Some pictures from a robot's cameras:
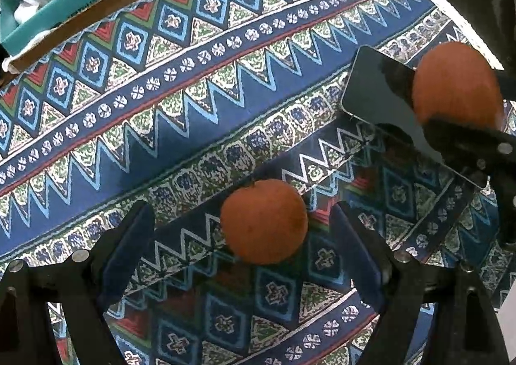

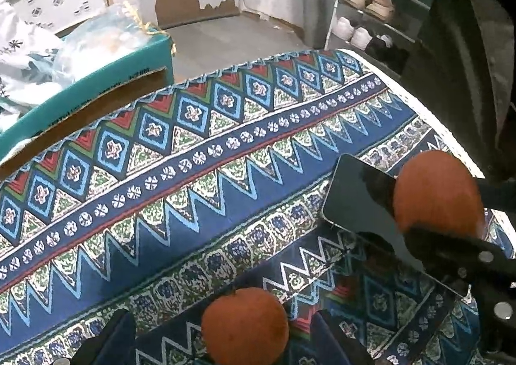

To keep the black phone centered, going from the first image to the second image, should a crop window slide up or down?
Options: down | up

down

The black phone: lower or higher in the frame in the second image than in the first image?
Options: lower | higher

lower

